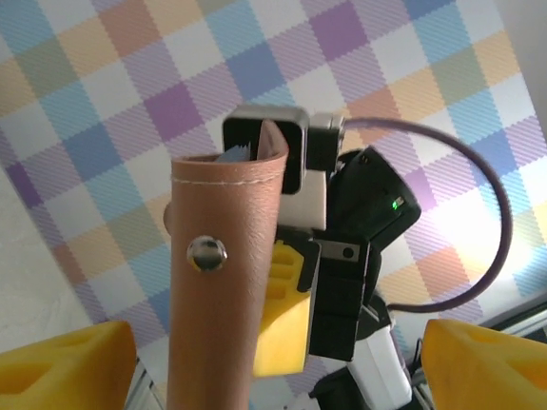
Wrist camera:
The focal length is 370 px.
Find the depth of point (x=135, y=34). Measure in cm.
69.6 cm
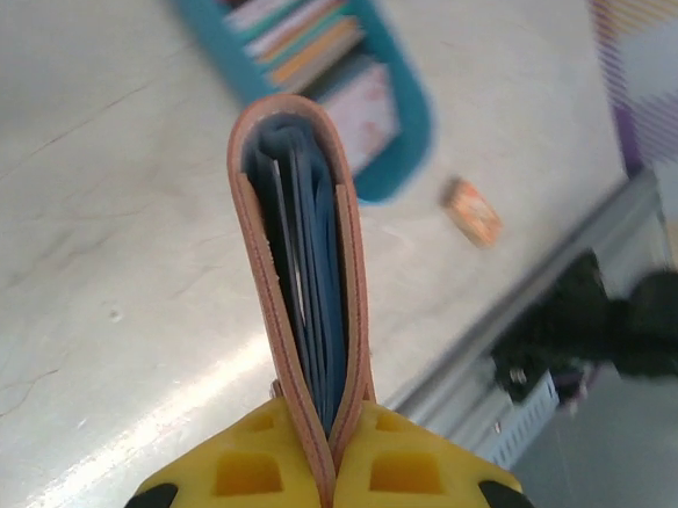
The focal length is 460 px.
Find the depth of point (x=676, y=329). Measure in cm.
36.2 cm
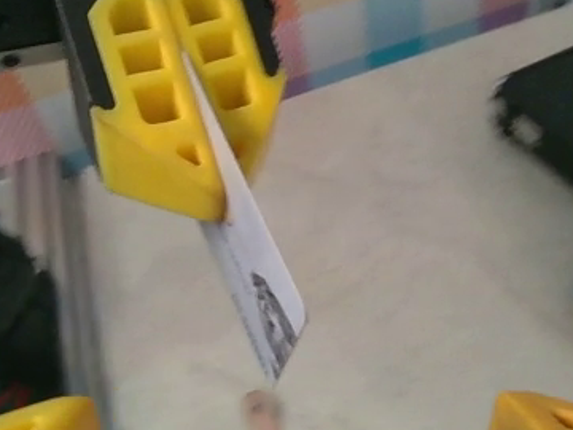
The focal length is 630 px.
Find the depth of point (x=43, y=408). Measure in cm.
8.7 cm
